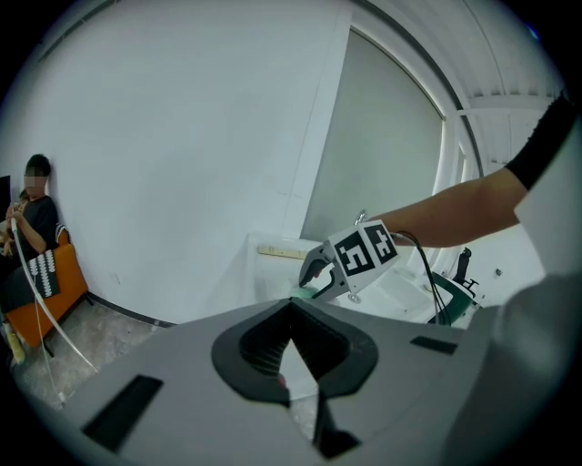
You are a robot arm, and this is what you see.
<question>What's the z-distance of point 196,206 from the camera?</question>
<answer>about 49.3 centimeters</answer>
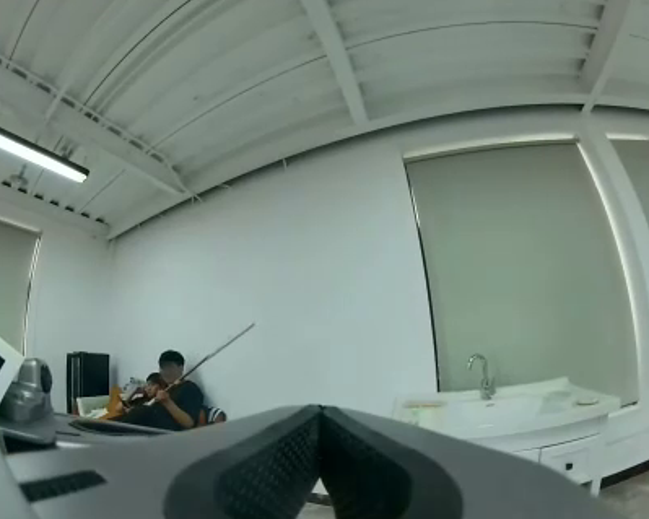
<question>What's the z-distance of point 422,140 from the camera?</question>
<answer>about 171.6 centimeters</answer>
